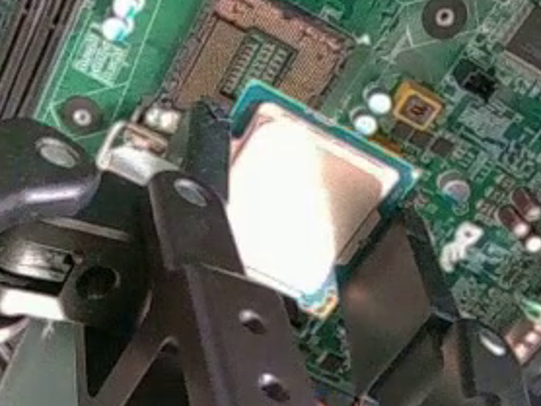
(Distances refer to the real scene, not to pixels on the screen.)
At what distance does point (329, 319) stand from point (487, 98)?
0.091 meters

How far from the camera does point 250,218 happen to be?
0.150 m

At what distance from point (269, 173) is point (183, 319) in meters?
0.065

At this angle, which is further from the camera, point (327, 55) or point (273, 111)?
point (327, 55)

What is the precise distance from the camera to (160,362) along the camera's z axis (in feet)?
0.291

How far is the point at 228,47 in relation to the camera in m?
0.216

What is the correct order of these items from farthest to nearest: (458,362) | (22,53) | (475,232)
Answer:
(475,232) → (22,53) → (458,362)

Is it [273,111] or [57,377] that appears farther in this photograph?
[57,377]

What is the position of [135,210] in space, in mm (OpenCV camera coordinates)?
(-20, 1, 112)

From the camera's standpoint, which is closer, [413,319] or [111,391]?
[111,391]

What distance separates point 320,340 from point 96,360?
6.54 inches

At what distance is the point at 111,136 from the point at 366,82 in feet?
0.247

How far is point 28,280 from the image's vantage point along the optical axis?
0.103m

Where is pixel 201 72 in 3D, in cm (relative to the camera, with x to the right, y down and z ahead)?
(-2.0, -3.7, 22.0)

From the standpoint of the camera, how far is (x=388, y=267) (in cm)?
14.7

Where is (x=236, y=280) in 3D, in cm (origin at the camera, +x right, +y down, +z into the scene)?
(-0.4, 0.9, 9.3)

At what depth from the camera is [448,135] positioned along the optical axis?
231 millimetres

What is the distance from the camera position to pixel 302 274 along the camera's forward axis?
0.157m

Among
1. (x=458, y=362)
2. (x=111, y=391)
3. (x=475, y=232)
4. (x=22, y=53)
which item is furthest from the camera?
(x=475, y=232)

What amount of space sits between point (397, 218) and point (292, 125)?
0.029 m

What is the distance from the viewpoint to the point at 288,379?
0.081 m

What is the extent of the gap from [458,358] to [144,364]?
0.167ft

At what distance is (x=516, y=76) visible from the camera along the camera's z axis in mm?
223
